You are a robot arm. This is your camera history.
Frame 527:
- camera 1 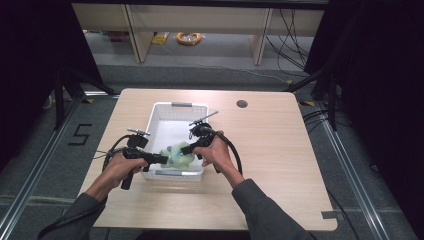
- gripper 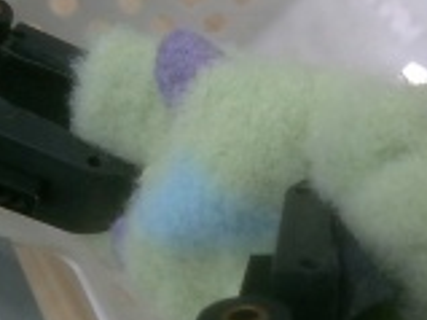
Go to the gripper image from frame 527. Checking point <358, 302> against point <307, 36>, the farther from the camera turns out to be point <307, 36>.
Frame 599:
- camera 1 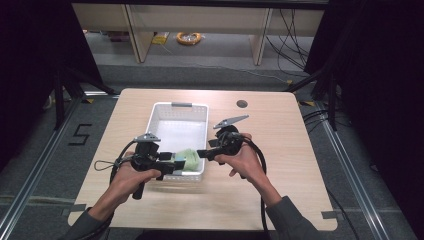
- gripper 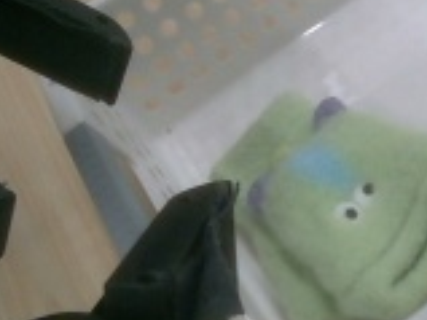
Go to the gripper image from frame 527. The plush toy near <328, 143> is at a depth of 8.4 cm.
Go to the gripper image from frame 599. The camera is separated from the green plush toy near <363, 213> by 20.7 cm.
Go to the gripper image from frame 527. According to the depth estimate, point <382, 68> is 20.6 cm from the camera.
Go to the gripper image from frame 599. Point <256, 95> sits 31.7 cm from the camera.
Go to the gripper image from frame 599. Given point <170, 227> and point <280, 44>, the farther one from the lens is point <280, 44>.
